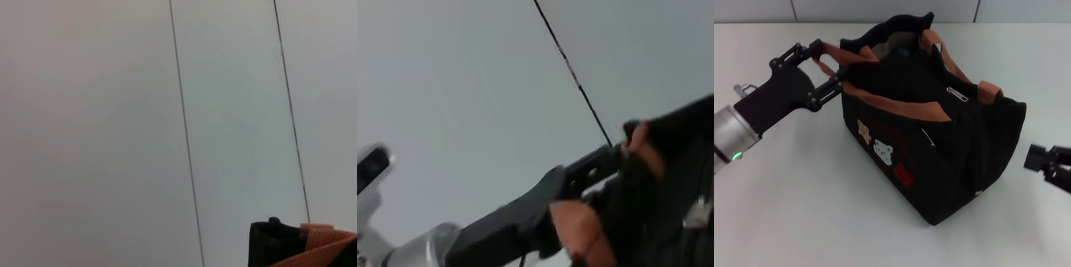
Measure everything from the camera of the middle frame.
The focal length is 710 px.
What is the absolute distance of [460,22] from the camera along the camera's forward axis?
3.251 feet

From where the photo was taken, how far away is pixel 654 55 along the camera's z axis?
88.6 cm

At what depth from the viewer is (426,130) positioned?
95.8 centimetres

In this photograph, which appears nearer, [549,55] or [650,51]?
[650,51]

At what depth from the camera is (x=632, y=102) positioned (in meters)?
0.975

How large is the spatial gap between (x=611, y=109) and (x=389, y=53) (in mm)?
318

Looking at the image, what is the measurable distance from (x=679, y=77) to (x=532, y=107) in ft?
0.788

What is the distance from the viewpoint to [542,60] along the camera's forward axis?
1.032m

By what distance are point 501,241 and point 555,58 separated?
58.9 centimetres

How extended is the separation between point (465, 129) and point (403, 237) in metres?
0.163

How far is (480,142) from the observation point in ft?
3.230

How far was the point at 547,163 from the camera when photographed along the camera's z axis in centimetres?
102.0

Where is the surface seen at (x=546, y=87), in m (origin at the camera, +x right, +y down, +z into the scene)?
(0.016, -0.067, 1.032)

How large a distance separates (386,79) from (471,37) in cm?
13.2

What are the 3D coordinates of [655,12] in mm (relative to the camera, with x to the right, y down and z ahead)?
(145, -147, 845)

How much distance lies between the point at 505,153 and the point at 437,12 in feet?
0.709

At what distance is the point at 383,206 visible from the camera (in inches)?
36.41

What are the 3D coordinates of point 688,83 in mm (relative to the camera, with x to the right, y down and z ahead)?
(187, -61, 857)

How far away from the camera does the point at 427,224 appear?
94.4 cm
